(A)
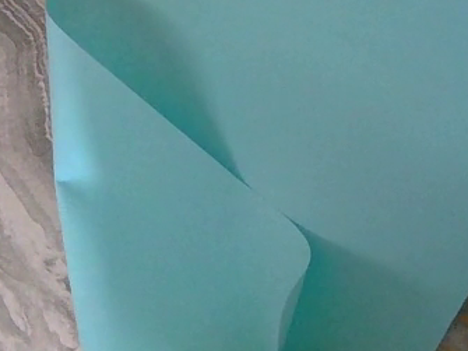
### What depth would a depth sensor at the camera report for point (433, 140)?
Roughly 8.8 cm.

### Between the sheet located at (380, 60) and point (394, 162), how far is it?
Around 1.8 cm.

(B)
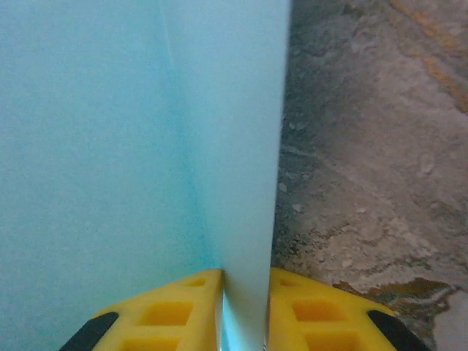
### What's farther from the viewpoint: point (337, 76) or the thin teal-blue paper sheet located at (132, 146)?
The thin teal-blue paper sheet located at (132, 146) lies farther out.

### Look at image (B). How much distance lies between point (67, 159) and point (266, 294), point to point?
Just about 8.1 cm.

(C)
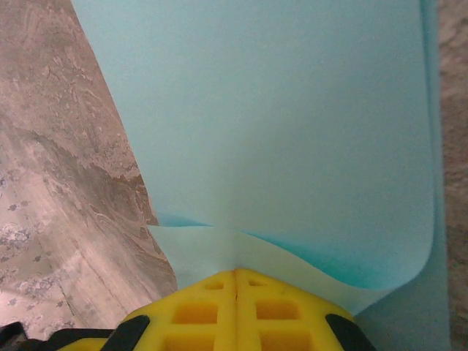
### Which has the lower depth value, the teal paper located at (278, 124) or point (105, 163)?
The closer one is the teal paper located at (278, 124).

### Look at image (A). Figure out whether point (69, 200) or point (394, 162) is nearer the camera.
Point (394, 162) is nearer the lens.

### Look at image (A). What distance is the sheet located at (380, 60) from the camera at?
Around 9.3 cm.

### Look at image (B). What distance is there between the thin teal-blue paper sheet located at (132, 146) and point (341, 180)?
Looks like 6.9 cm.

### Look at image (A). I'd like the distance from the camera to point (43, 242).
Somewhere near 12.0 cm.

